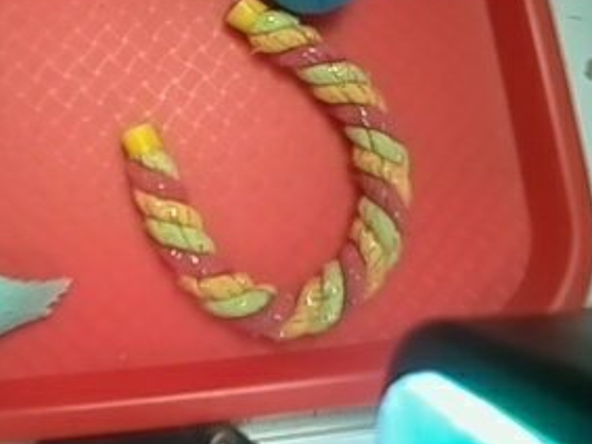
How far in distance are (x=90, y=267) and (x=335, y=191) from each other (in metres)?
0.097

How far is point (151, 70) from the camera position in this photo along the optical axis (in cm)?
25.9

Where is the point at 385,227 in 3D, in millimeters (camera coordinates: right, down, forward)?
(32, 2, 262)

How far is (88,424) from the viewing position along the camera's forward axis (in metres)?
0.231

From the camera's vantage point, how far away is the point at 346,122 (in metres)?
0.267

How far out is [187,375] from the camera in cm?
25.0

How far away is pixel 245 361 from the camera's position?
0.259 m

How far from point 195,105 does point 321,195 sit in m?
0.059

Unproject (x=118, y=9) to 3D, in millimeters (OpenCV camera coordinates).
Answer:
(-67, -82, 257)

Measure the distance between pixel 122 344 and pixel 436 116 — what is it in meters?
0.151

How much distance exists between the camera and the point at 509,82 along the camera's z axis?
0.294 meters

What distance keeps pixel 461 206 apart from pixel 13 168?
17.3cm

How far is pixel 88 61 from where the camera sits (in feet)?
0.827

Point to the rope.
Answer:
(385, 185)

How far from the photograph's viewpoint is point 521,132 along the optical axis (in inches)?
11.60
